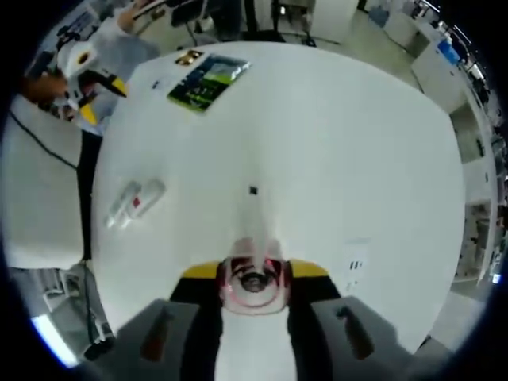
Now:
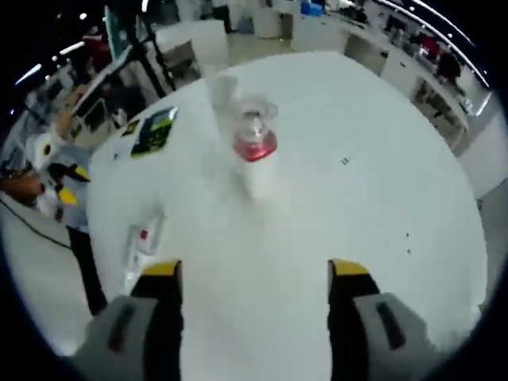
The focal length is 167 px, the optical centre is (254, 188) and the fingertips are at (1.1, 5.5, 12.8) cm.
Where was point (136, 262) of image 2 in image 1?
[122, 217]
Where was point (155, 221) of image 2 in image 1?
[153, 197]
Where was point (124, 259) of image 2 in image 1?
[113, 207]
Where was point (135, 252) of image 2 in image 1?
[123, 210]
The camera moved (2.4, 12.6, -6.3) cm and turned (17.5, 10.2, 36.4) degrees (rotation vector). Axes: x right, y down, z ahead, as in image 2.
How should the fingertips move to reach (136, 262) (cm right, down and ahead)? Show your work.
Same point in image 1: (122, 217)
Lens distortion: too large to triangulate
Depth by eye ≈ 20.5 cm
Right of the camera ≈ -19.6 cm
Down from the camera ≈ 12.3 cm
From the fingertips = (right, down, depth) − fingertips = (-19.6, 12.3, 20.5) − (1.1, 5.5, 12.8) = (-20.7, 6.8, 7.7) cm
Between the fingers? no
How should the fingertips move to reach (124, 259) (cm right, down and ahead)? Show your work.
Same point in image 1: (113, 207)
Lens distortion: too large to triangulate
Depth by eye ≈ 20.3 cm
Right of the camera ≈ -22.8 cm
Down from the camera ≈ 12.5 cm
From the fingertips = (right, down, depth) − fingertips = (-22.8, 12.5, 20.3) − (1.1, 5.5, 12.8) = (-23.9, 7.0, 7.5) cm
Between the fingers? no
